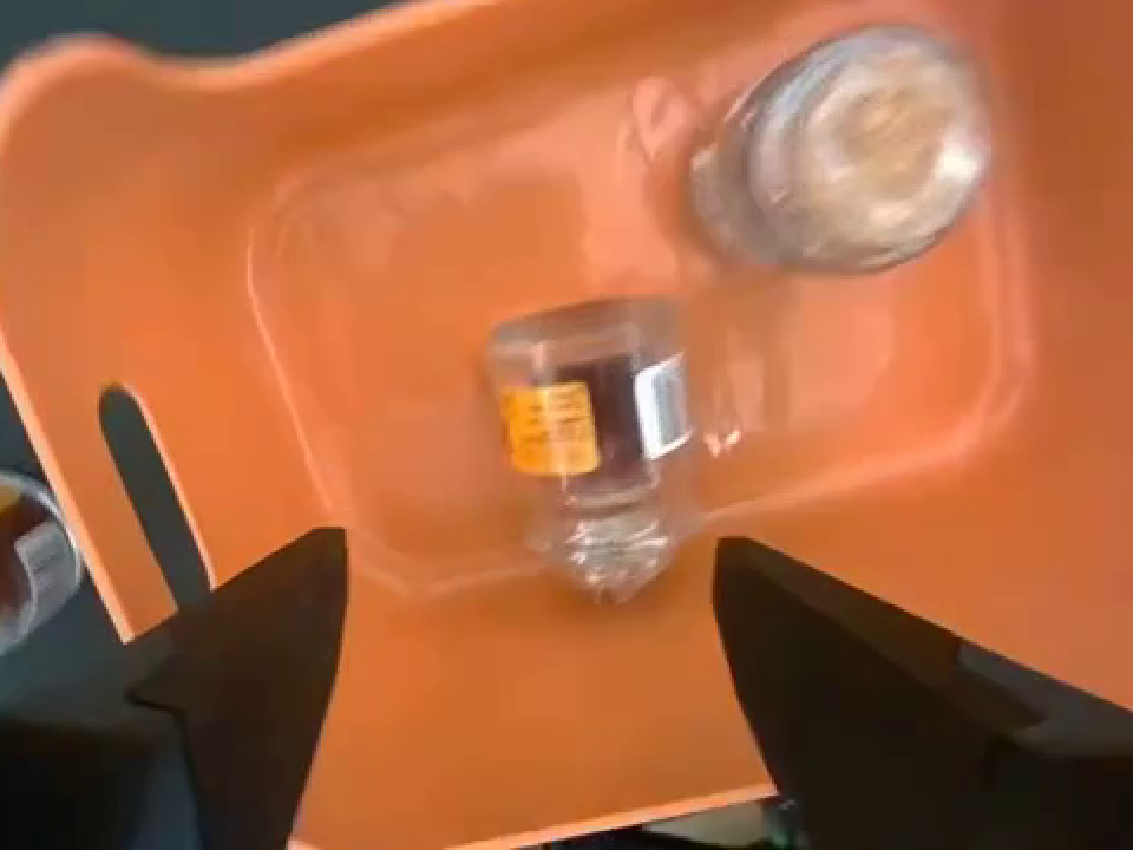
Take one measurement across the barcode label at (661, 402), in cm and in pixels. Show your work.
Physical size ≈ 1.8 cm
Edges: (657, 364), (667, 451)
Apparent size = sqrt((667 - 657)^2 + (451 - 364)^2) = 88 px
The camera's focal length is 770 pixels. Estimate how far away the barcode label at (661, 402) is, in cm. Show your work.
Depth = focal length * physical size / apparent size = 770 * 1.8 / 88 = 15.8 cm
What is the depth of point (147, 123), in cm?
12.8
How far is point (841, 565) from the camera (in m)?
0.164
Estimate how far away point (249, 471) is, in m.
0.169
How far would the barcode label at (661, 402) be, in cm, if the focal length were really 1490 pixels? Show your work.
Depth = focal length * physical size / apparent size = 1490 * 1.8 / 88 = 30.5 cm
